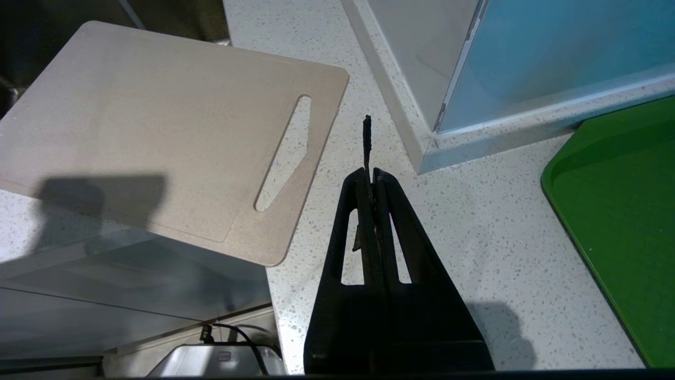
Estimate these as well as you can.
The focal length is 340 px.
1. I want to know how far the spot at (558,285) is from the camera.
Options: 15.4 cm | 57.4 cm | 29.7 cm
29.7 cm
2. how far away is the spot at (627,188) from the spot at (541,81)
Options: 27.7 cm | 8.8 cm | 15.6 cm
15.6 cm
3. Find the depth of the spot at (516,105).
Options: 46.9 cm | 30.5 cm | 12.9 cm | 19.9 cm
30.5 cm
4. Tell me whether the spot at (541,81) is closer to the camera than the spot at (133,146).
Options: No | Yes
Yes
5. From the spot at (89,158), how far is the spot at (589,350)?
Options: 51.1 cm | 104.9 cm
51.1 cm
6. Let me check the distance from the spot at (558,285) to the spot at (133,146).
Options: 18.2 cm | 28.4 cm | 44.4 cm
44.4 cm
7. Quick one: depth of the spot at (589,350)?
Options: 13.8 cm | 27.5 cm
27.5 cm
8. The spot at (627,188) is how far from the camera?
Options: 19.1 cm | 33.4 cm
33.4 cm
